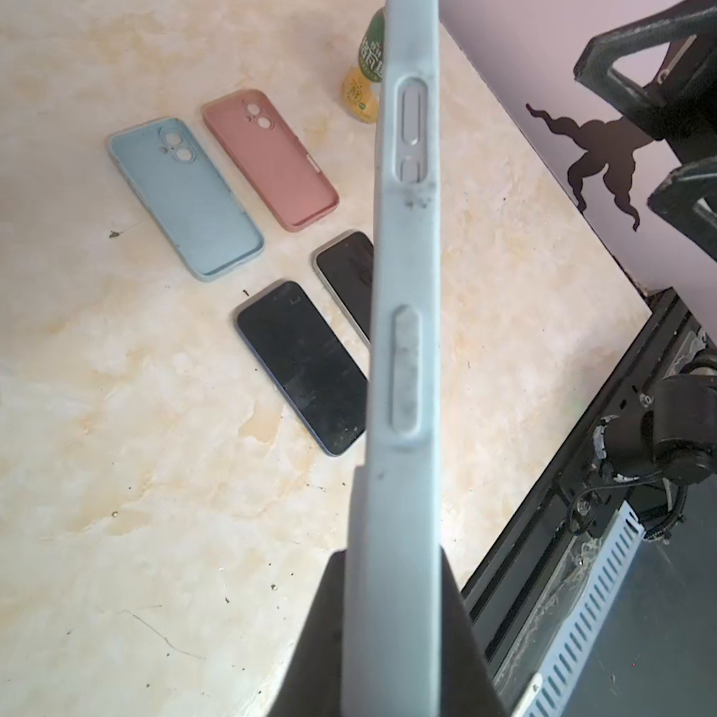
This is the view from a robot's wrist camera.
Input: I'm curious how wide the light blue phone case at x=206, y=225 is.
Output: 7.5cm
